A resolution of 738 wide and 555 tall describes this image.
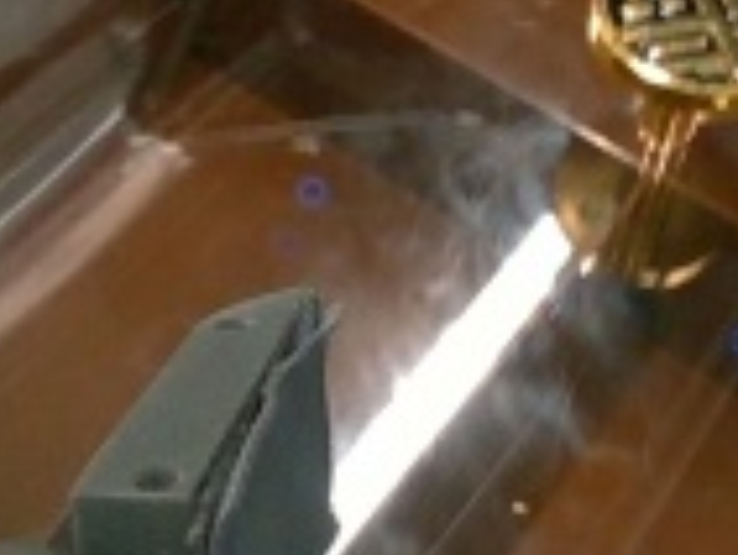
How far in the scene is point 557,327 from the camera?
0.232m

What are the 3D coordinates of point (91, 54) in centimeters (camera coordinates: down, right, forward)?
(-4.8, -5.8, 25.7)

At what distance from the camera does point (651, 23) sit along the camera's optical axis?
6.55 inches

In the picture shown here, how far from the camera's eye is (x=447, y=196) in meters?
0.247

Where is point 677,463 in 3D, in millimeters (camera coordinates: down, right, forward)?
(37, 61, 217)

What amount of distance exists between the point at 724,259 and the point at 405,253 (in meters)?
0.069

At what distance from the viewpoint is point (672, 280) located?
0.219 m

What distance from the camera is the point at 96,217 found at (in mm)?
252

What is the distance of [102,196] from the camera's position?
0.254m

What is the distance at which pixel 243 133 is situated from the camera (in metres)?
0.261

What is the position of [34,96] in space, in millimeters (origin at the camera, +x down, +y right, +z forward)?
(-38, -69, 250)

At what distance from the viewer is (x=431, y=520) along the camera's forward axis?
214 mm

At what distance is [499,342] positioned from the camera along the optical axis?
23.1 cm

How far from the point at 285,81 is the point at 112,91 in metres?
0.038
